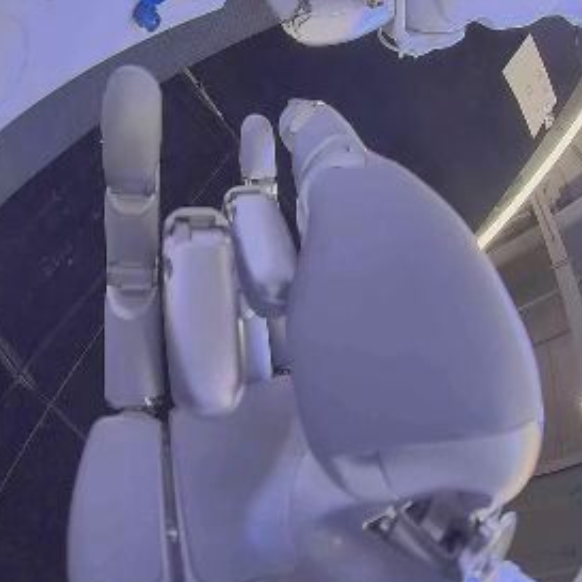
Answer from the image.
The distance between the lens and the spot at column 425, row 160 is 961mm.
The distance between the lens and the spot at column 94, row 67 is 194mm.
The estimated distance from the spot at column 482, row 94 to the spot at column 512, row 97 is 139mm.
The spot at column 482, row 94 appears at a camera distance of 797mm.
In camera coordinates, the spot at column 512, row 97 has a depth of 772mm.
